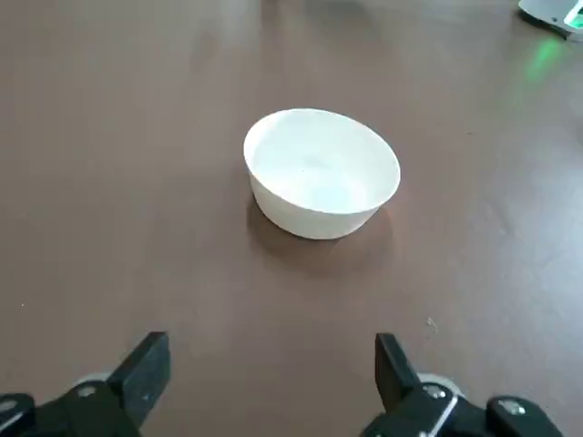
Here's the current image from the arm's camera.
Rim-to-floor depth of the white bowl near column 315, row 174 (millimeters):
42
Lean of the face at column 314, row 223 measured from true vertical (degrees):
12
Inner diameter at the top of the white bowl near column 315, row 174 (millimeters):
114
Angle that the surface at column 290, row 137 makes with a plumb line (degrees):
29
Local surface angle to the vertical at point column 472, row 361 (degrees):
90
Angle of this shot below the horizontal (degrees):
49
